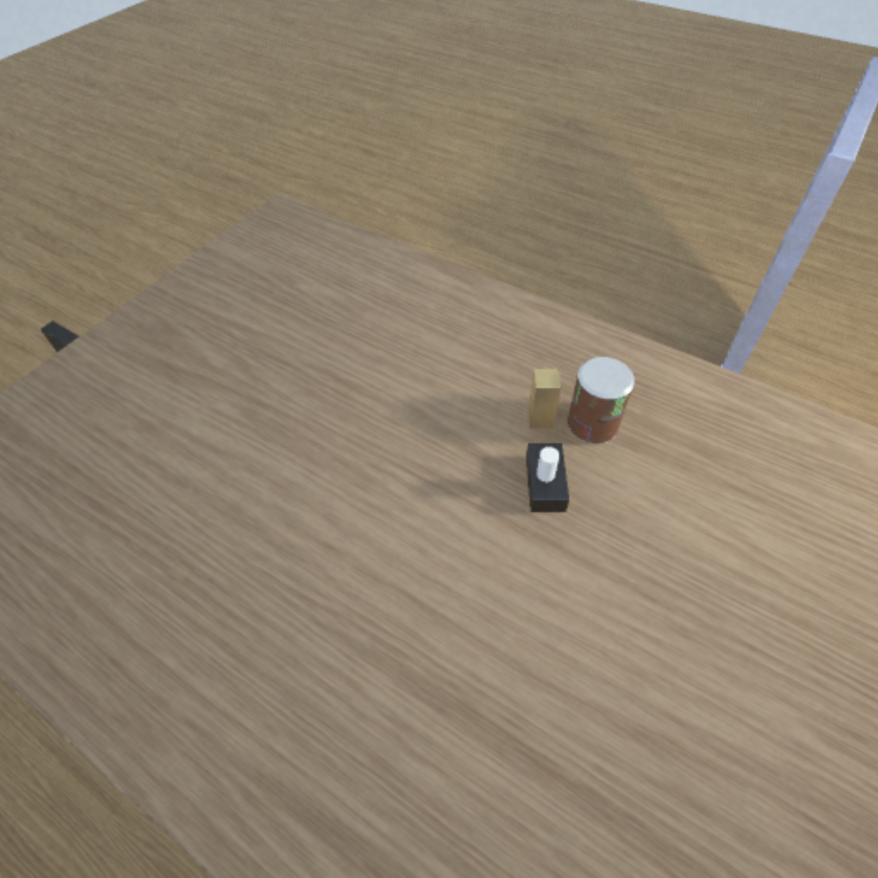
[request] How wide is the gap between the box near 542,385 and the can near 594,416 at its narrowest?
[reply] around 21 millimetres
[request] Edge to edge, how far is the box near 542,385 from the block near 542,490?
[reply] around 49 millimetres
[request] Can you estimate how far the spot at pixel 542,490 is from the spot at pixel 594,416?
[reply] around 126 millimetres
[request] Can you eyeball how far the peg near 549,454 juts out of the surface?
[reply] around 45 millimetres
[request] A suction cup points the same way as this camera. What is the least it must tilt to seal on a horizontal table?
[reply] around 35 degrees
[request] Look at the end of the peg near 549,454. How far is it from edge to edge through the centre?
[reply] around 24 millimetres
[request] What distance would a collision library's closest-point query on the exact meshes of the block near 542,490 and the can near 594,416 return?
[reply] around 42 millimetres
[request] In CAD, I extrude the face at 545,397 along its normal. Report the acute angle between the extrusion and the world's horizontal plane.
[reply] around 1 degree
